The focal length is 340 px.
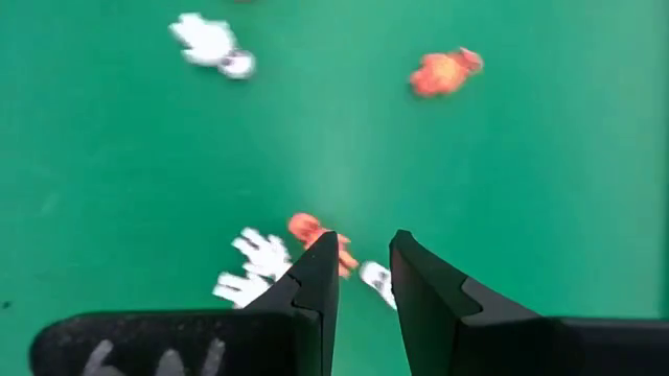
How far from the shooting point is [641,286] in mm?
224

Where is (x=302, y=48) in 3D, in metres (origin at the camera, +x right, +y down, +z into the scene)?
(-0.020, -0.082, 0.197)

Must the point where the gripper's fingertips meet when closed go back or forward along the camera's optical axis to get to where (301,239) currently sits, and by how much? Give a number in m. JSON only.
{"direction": "forward", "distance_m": 0.069}

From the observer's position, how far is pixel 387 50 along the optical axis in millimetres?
209

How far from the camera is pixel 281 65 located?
0.631 feet

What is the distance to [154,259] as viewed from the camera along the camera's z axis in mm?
167

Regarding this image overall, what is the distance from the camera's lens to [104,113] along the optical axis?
0.170 meters

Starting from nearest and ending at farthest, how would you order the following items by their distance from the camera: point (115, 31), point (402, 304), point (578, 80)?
point (402, 304) < point (115, 31) < point (578, 80)

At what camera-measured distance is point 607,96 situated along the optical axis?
0.240m

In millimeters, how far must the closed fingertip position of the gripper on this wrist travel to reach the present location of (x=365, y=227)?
83

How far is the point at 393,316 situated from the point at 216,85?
0.160m

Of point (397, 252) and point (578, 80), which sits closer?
point (397, 252)

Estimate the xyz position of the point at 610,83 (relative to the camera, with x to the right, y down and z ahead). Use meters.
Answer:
(0.197, -0.077, 0.242)

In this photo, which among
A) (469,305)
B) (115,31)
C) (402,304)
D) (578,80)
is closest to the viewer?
(469,305)

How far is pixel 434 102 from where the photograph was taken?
0.694 ft

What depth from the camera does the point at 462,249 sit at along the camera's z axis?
0.202m

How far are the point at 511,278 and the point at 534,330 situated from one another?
187 mm

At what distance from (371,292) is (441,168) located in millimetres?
85

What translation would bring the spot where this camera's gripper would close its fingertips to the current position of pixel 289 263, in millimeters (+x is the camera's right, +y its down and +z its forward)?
(-36, 21, 68)

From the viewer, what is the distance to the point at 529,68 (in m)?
0.230

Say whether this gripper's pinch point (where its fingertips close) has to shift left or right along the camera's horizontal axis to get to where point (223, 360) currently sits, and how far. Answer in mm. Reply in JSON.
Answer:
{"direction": "left", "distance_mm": 23}

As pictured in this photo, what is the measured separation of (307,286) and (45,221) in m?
0.163

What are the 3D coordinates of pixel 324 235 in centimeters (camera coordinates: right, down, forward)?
(-0.4, 1.4, 10.2)

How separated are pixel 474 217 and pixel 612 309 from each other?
113 millimetres

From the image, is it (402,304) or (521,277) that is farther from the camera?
(521,277)

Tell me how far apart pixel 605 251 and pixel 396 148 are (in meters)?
0.158

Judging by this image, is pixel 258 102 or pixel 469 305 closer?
pixel 469 305
